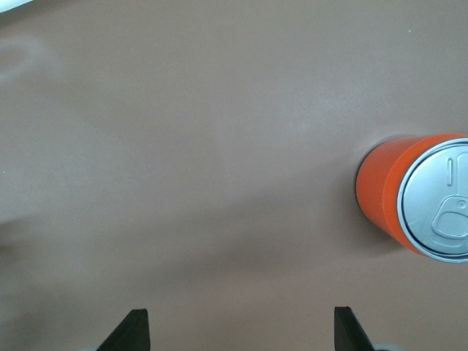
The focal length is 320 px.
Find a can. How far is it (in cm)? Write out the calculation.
Location: (443, 193)
Endpoints: (439, 135), (439, 259)
Span in pixels = 259 - 135 = 124 px
Real span ≈ 16.8 cm
Depth = focal length · real span / span in pixels = 320 · 16.8 / 124 = 43.4 cm
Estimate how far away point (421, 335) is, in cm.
65.9
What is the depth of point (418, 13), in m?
0.565
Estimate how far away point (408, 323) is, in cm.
65.7
